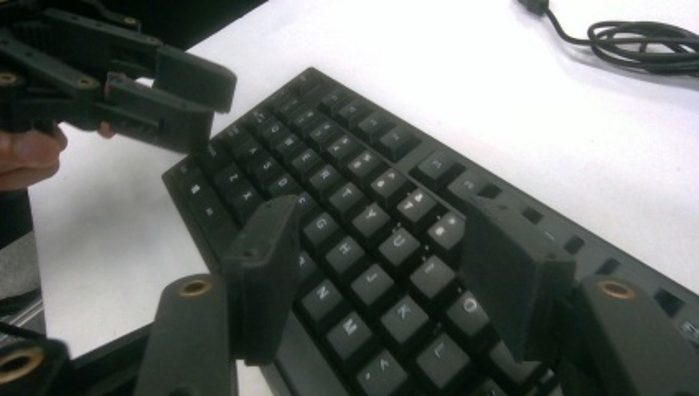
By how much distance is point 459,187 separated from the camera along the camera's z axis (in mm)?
157

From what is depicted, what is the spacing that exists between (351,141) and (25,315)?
4.291 ft

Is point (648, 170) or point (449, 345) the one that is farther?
point (648, 170)

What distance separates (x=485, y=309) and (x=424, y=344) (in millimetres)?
43

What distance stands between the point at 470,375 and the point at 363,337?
0.125ft

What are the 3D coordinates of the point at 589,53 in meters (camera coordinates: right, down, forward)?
(0.147, -0.088, 0.218)

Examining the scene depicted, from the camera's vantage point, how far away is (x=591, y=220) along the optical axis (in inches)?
6.18

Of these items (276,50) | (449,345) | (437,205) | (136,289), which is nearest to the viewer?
(449,345)

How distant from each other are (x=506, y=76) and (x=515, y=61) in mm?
16

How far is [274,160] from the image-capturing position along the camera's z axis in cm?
20.3

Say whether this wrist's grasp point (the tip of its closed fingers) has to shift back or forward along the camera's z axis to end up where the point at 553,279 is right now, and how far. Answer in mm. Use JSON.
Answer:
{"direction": "back", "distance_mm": 43}

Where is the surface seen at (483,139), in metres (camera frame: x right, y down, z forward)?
(0.075, -0.033, 0.200)

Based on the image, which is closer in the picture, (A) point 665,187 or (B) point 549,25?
(A) point 665,187

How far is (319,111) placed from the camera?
223 mm

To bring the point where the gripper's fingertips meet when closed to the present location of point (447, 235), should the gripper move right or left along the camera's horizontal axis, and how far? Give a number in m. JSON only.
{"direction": "right", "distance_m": 0.031}

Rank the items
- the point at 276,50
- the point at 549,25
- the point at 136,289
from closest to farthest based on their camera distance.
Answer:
the point at 136,289 → the point at 549,25 → the point at 276,50

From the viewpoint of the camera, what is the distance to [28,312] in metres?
1.030

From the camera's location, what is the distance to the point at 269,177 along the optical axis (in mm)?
198

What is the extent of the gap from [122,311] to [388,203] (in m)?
0.156

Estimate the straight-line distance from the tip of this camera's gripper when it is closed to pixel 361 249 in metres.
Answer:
0.044

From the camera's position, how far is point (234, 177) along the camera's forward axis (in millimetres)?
205

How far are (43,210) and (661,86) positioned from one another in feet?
1.351

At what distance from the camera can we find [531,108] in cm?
20.4

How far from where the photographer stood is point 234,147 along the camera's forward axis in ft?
0.729

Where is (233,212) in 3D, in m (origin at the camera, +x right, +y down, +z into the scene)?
(-0.063, 0.008, 0.195)

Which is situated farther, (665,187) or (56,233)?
(56,233)

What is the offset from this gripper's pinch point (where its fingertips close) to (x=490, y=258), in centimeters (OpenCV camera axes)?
(2.6, 0.8, -2.6)
